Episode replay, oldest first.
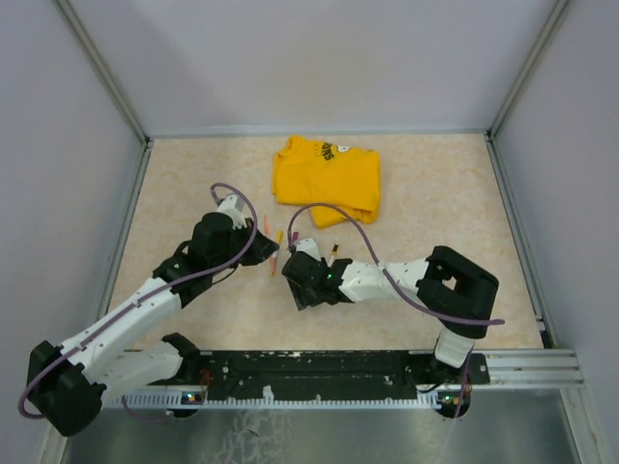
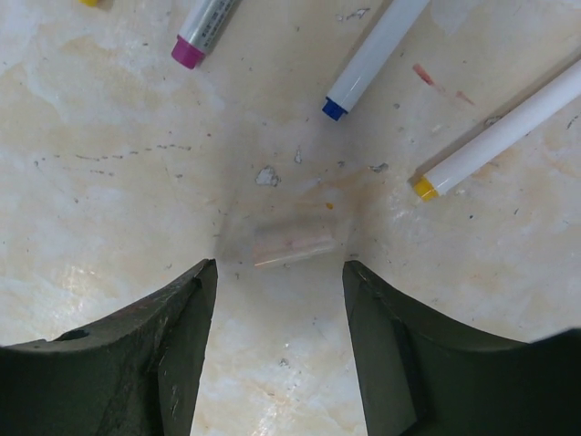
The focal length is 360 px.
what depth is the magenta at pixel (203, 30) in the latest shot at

approx. 11.7 centimeters

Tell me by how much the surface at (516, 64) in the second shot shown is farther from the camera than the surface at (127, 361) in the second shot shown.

approx. 5.4 centimeters

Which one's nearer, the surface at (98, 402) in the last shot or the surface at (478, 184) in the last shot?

the surface at (98, 402) in the last shot

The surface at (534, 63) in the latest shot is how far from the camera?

approx. 12.1 centimeters

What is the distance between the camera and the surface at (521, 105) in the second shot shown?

approx. 12.1 centimeters

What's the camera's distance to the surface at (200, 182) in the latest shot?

approx. 14.5 centimeters

